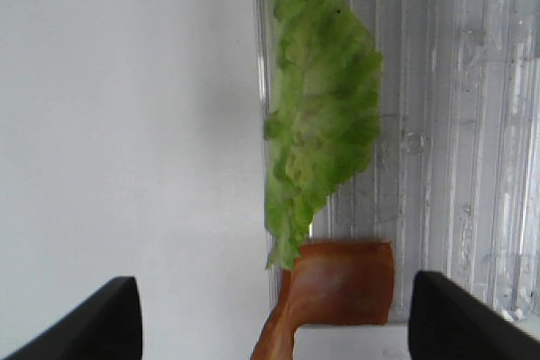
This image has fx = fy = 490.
**Question:** From the tips of the fingers, how far forward along the approach axis is the lettuce leaf (centimetres)? Reply in plain English.
**Answer:** 10.6 centimeters.

**Question:** pointing at the lettuce leaf: required horizontal and vertical move
Give it in centimetres. Reply in plain English.
**Answer:** I'd say 2.3 centimeters to the right and 2.0 centimeters up.

